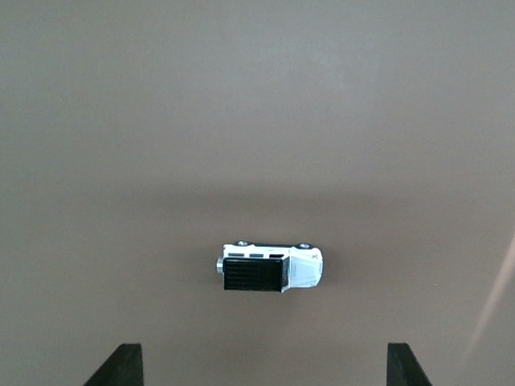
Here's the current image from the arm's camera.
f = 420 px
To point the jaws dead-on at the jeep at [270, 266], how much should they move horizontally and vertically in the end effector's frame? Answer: left 16 millimetres and down 54 millimetres
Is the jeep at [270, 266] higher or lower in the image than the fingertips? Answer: higher
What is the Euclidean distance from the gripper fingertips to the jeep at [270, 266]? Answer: 337 millimetres
